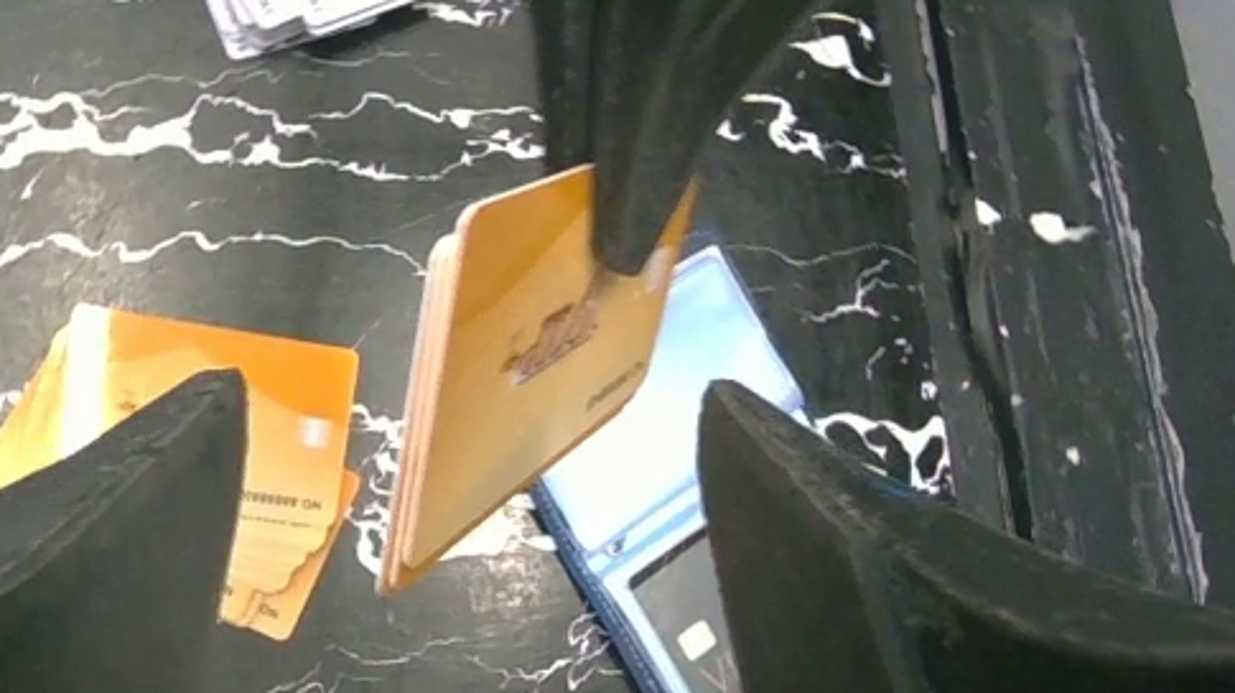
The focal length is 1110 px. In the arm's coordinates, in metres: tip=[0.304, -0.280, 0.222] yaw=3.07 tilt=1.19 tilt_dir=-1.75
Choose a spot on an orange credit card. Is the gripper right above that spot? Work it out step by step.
Orange credit card: at (536, 324)
Spot straight below the gripper: (464, 403)
Offset right in the image ≈ 0.011 m
Offset up in the image ≈ 0.013 m
Image right, in the arm's axes = (cos(yaw), sin(yaw)) = (cos(3.07), sin(3.07)) = (-0.997, 0.072)
Image up, in the arm's axes = (-sin(yaw), cos(yaw)) = (-0.072, -0.997)
Move = offset right * image right + offset up * image up = 0.011 * (-0.997, 0.072) + 0.013 * (-0.072, -0.997) = (-0.012, -0.012) m
Target = tip + move = (0.304, -0.280) + (-0.012, -0.012) = (0.292, -0.292) m
Length of the move = sqrt((-0.012)^2 + (-0.012)^2) = 0.017 m
Lined up (within 0.02 m)? 0.017 < 0.02, so yes
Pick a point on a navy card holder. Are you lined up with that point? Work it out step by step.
Navy card holder: at (617, 490)
Spot straight below the gripper: (464, 403)
Offset right in the image ≈ 0.099 m
Offset up in the image ≈ 0.010 m (as if seen from straight overhead; perspective puts the point's pixel below the landing spot)
Image right, in the arm's axes = (cos(yaw), sin(yaw)) = (cos(3.07), sin(3.07)) = (-0.997, 0.072)
Image up, in the arm's axes = (-sin(yaw), cos(yaw)) = (-0.072, -0.997)
Move = offset right * image right + offset up * image up = 0.099 * (-0.997, 0.072) + 0.010 * (-0.072, -0.997) = (-0.099, -0.003) m
Target = tip + move = (0.304, -0.280) + (-0.099, -0.003) = (0.205, -0.283) m
Length of the move = sqrt((-0.099)^2 + (-0.003)^2) = 0.099 m
Lined up (within 0.02 m)? 0.099 >= 0.02, so no
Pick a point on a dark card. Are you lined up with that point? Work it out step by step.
Dark card: at (678, 587)
Spot straight below the gripper: (464, 403)
Offset right in the image ≈ 0.119 m
Offset up in the image ≈ -0.020 m
Image right, in the arm's axes = (cos(yaw), sin(yaw)) = (cos(3.07), sin(3.07)) = (-0.997, 0.072)
Image up, in the arm's axes = (-sin(yaw), cos(yaw)) = (-0.072, -0.997)
Move = offset right * image right + offset up * image up = 0.119 * (-0.997, 0.072) + (-0.020) * (-0.072, -0.997) = (-0.117, 0.029) m
Target = tip + move = (0.304, -0.280) + (-0.117, 0.029) = (0.187, -0.251) m
Length of the move = sqrt((-0.117)^2 + 0.029^2) = 0.121 m
Lined up (within 0.02 m)? 0.121 >= 0.02, so no
